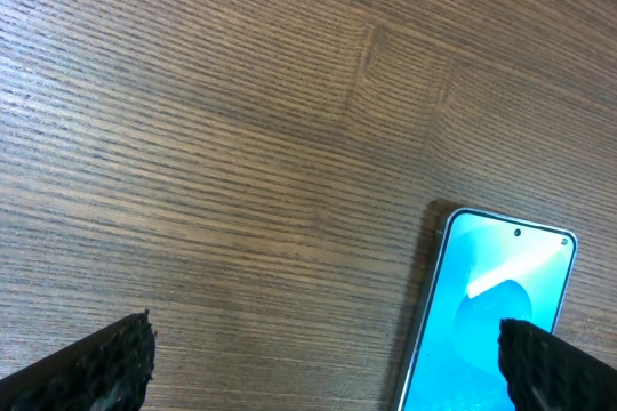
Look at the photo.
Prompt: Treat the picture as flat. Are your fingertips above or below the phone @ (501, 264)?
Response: The fingertips appear below the phone @ (501, 264) in the picture.

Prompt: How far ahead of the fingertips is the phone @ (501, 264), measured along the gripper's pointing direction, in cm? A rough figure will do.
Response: About 6 cm, forward only.

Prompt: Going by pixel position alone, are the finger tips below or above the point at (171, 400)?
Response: In the shot, the finger tips are above the point at (171, 400).

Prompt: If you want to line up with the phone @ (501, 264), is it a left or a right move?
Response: Right, as far as I can tell.

